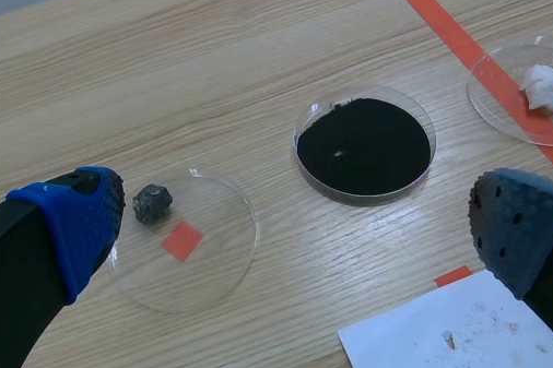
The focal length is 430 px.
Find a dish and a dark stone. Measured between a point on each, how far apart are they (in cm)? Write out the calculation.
Dish: at (227, 228), depth: about 26.2 cm
Dark stone: at (153, 201), depth: about 25.8 cm
Offset in the image plane: about 4.7 cm
Depth offset = 26.2 - 25.8 = 0.4 cm
Total distance = sqrt(offset in the image plane^2 + depth offset^2) = sqrt(4.7^2 + 0.4^2) = 4.7 cm
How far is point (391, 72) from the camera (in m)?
0.311
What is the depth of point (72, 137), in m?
0.318
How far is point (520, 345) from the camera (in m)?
0.209
